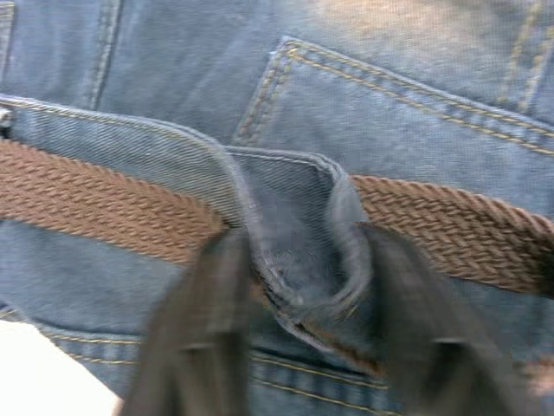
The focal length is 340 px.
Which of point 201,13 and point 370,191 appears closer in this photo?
point 370,191

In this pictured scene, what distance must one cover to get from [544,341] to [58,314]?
0.480 ft

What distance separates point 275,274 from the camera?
8.4cm

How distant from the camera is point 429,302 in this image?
6.5 centimetres

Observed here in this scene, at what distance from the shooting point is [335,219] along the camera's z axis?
0.09 meters

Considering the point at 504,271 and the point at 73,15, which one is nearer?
the point at 504,271

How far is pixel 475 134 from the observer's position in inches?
4.30

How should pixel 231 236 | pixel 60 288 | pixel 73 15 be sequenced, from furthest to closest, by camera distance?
1. pixel 73 15
2. pixel 60 288
3. pixel 231 236

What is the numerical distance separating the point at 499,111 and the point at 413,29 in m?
0.04

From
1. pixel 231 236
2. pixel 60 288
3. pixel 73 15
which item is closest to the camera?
pixel 231 236

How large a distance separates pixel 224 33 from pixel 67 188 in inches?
3.35

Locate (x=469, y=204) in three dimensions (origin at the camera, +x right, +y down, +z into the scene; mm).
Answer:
(54, 0, 94)

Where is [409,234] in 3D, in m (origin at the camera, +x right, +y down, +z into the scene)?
(0.038, 0.008, 0.096)

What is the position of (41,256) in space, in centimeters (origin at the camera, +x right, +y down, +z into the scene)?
(-8.3, 1.8, 11.9)

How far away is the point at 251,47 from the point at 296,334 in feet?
0.35

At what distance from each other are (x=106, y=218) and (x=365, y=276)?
0.289 ft

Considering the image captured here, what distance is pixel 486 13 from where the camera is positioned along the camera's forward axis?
110 mm

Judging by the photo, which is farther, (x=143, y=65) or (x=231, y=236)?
(x=143, y=65)

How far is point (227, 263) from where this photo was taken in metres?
0.07

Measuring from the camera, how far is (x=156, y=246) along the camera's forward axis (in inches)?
4.40

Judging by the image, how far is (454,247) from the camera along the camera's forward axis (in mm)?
93

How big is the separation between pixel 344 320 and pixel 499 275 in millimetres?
45

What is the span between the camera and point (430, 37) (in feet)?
0.38
